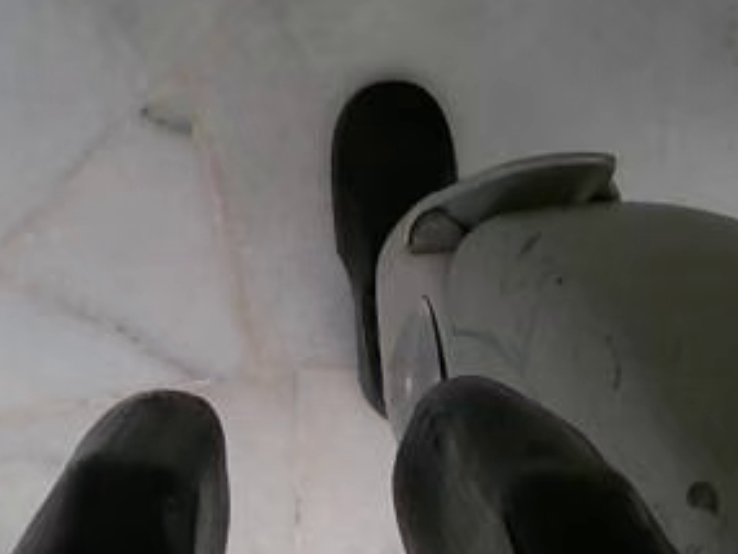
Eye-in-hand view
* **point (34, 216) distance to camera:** 0.614 m.
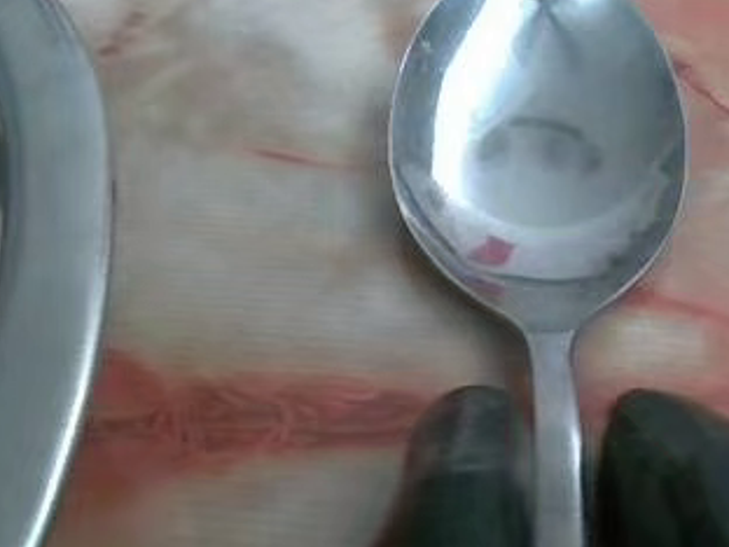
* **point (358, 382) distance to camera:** 0.111 m.
